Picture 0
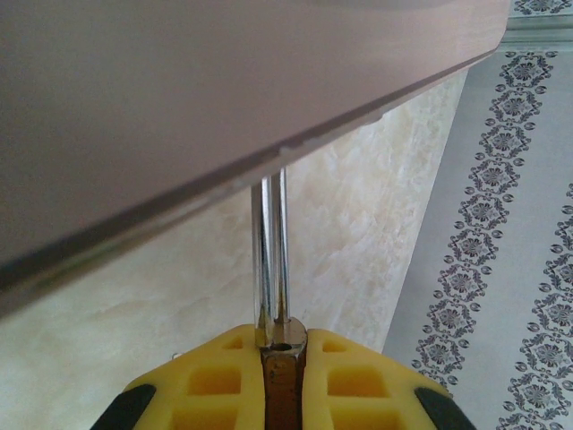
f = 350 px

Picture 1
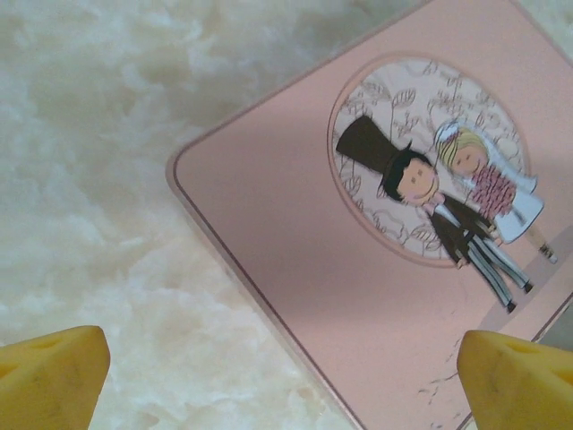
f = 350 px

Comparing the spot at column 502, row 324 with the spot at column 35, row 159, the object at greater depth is the spot at column 35, row 159.
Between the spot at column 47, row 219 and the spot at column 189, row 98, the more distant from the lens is the spot at column 189, row 98.
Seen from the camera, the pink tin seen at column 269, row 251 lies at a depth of 0.157m.
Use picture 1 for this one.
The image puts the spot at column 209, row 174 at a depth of 0.161m.
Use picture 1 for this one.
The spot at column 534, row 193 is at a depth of 0.190m.
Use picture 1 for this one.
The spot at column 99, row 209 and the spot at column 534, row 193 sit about 0.261m from each other.
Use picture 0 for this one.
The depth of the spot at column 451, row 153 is 0.603m.
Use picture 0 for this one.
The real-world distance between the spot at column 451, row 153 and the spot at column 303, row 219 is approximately 0.483m.
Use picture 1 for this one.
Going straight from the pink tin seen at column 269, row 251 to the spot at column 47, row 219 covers 0.160m.
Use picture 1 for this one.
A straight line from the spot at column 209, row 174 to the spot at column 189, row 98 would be 0.126m long.
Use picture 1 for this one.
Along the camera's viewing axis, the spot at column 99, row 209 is 0.231m out.
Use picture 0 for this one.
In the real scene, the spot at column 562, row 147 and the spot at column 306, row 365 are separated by 0.636m, point to point.
